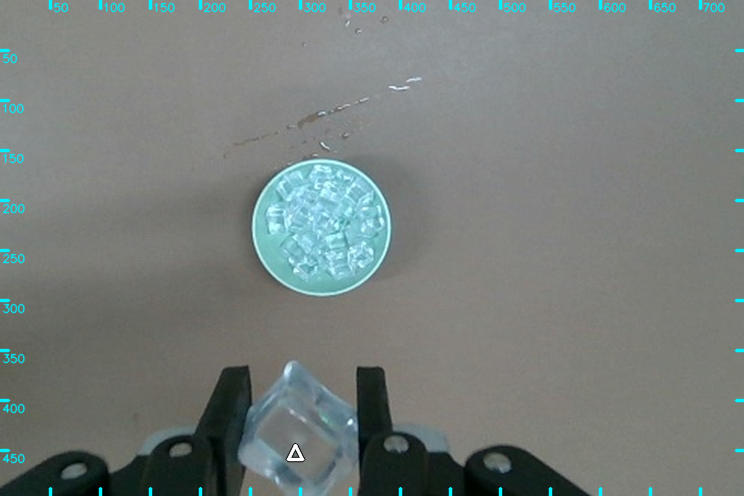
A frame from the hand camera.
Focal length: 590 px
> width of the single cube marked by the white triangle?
3.0 centimeters
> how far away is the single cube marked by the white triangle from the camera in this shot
14.7 centimeters
